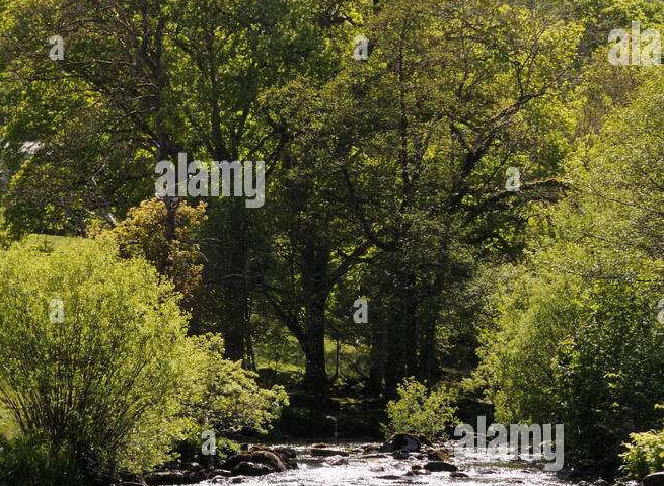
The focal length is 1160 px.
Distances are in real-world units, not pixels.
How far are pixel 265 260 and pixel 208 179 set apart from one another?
15.5 feet

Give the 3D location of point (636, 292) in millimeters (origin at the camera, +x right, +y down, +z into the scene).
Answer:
(9722, 1575, 38453)

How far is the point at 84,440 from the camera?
3079cm

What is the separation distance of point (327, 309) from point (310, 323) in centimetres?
282

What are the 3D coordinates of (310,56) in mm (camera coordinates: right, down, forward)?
(-1041, -9073, 56117)

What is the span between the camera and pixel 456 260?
169 ft

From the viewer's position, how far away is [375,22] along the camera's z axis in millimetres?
53689

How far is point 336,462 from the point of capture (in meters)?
41.3

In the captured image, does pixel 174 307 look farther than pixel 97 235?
No

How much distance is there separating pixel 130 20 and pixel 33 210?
34.2 feet

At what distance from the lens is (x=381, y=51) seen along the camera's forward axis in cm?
5374

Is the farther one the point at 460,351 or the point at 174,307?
the point at 460,351

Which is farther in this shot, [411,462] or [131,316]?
[411,462]

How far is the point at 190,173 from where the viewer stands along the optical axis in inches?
2140

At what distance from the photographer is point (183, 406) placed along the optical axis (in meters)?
36.1

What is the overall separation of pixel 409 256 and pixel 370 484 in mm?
18597

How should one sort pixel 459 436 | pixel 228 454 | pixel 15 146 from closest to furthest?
pixel 228 454, pixel 459 436, pixel 15 146

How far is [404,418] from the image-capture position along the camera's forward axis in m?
49.0

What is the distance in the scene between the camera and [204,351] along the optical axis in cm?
3623

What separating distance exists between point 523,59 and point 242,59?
13885mm

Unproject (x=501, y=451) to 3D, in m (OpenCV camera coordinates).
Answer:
(6.45, 8.01, 45.49)

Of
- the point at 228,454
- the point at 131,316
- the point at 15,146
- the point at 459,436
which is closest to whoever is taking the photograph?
the point at 131,316

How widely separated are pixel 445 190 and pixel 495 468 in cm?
1907
